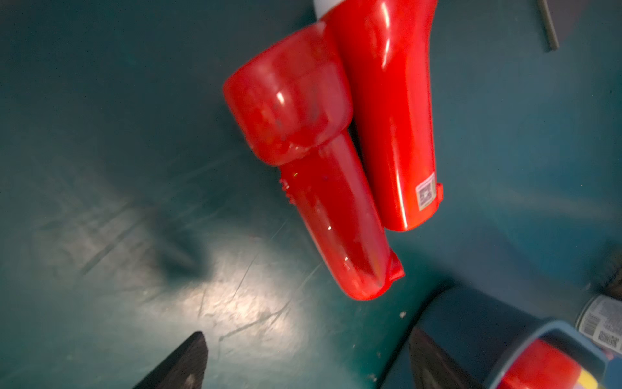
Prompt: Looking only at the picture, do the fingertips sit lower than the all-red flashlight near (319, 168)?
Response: Yes.

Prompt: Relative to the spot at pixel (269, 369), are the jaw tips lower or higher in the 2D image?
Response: Higher.

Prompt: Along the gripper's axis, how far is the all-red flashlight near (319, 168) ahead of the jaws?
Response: About 0.9 inches.

